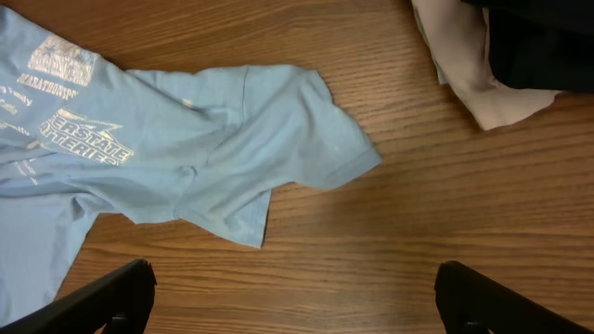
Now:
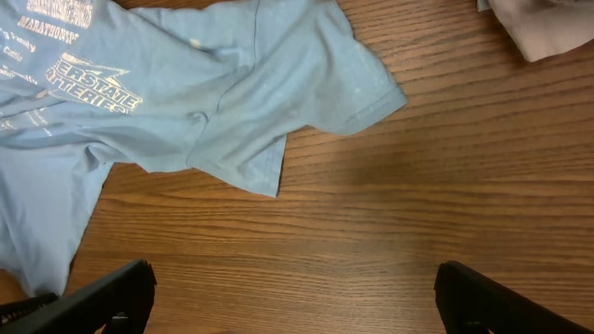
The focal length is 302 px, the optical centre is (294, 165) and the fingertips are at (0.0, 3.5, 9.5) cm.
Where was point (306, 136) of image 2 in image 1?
[290, 190]
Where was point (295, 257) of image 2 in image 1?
[279, 308]
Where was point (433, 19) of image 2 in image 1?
[402, 88]
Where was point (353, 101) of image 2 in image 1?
[333, 158]
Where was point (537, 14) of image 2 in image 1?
[486, 93]
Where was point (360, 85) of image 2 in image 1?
[339, 144]
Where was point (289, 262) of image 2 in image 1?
[273, 313]
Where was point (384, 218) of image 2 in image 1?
[365, 269]
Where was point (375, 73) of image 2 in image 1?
[352, 134]
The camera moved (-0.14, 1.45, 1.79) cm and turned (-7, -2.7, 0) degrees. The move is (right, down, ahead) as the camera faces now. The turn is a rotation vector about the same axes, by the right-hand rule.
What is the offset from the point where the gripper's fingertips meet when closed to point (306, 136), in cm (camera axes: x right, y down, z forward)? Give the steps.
Same point in image 1: (290, 190)
Lens distortion: small
Without the rotation = (290, 190) rotated by (7, 2.7, 0) degrees = (304, 153)
Parallax in y = 153 − 136 = 17 px
Pixels from centre = 153 − 165 = -12 px
Depth = (focal length × move down − pixels from centre × move ahead) ÷ parallax = (302 × 1.45 − (-12) × 1.79) ÷ 17 = (437.9 − (-21.48)) ÷ 17 = 459.38 ÷ 17 = 27.0 cm
Right of the camera = (x − centre x) × depth ÷ focal length = (306 − 294) × 27.0 ÷ 302 = 1.1 cm
Down from the camera = (y − centre y) × depth ÷ focal length = (136 − 165) × 27.0 ÷ 302 = -2.6 cm
Offset = (right, down, depth) − fingertips = (1.1, -2.6, 27.0) − (0.0, 3.5, 9.5) = (1.1, -6.1, 17.5) cm
Between the fingers? no
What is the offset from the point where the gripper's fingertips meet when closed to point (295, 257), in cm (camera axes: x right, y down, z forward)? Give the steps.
Same point in image 1: (279, 308)
Lens distortion: small
Without the rotation = (279, 308) rotated by (7, 2.7, 0) degrees = (294, 265)
Parallax in y = 265 − 257 = 8 px, too small to triangulate
Depth ≈ 30.0 cm
Right of the camera = (x − centre x) × depth ÷ focal length = (295 − 294) × 30.0 ÷ 302 = 0.1 cm
Down from the camera = (y − centre y) × depth ÷ focal length = (257 − 165) × 30.0 ÷ 302 = 9.1 cm
Offset = (right, down, depth) − fingertips = (0.1, 9.1, 30.0) − (0.0, 3.5, 9.5) = (0.1, 5.6, 20.5) cm
Between the fingers? no
